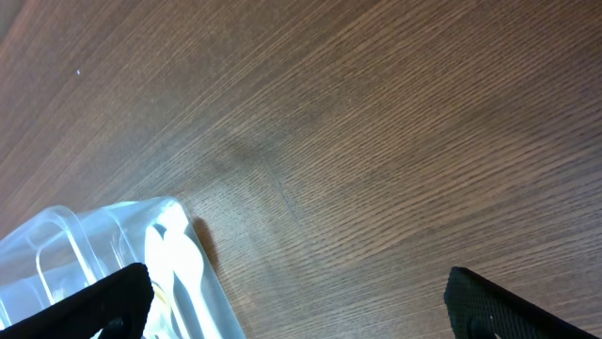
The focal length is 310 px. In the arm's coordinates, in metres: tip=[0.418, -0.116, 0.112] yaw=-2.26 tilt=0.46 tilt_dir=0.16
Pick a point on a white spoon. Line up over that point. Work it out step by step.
White spoon: at (182, 250)
Going straight down, the gripper lands at: (362, 198)
Gap right in the image ≈ -0.152 m
Gap up in the image ≈ -0.058 m
Image right, in the arm's axes = (cos(yaw), sin(yaw)) = (cos(-2.26), sin(-2.26)) = (-0.636, -0.772)
Image up, in the arm's axes = (-sin(yaw), cos(yaw)) = (0.772, -0.636)
Move = gap right * image right + gap up * image up = -0.152 * (-0.636, -0.772) + (-0.058) * (0.772, -0.636) = (0.052, 0.154) m
Target = tip + move = (0.418, -0.116) + (0.052, 0.154) = (0.470, 0.038) m
Distance to move = sqrt(0.052^2 + 0.154^2) = 0.163 m
Lined up before the move (within 0.02 m)? 0.163 >= 0.02, so no
